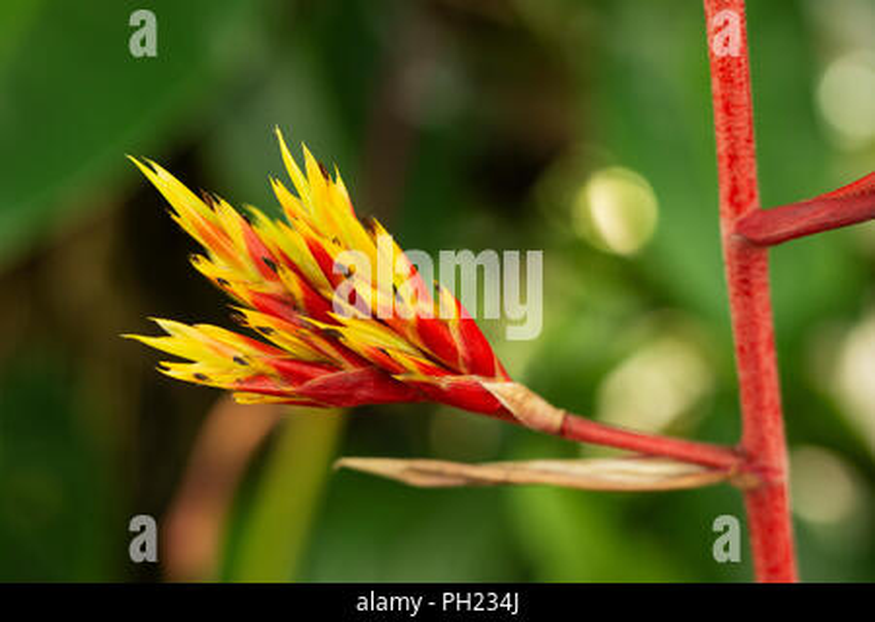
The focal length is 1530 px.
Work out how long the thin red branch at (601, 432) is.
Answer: About 0.064m
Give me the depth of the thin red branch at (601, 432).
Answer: About 0.363m
